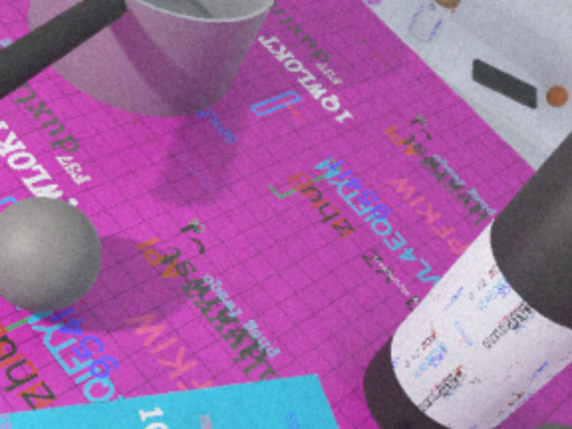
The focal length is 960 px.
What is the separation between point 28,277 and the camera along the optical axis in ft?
1.715

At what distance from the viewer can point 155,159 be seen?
68.9cm

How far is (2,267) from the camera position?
0.525 metres

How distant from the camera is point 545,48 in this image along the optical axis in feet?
6.161

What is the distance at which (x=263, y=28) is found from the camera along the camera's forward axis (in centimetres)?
84.4

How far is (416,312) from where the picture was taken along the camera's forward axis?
23.35 inches
